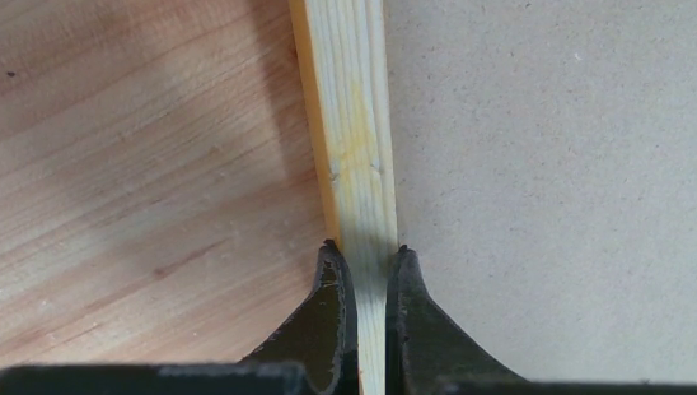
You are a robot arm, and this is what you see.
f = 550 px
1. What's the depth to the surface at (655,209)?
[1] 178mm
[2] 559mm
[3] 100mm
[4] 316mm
1
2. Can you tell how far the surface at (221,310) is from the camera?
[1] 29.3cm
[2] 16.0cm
2
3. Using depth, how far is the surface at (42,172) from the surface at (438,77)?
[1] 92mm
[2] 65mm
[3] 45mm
1
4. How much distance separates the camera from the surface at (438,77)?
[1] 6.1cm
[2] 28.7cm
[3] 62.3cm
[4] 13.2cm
4
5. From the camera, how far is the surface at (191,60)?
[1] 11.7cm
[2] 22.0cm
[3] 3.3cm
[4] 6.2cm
1
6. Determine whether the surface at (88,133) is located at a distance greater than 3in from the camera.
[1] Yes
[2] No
1
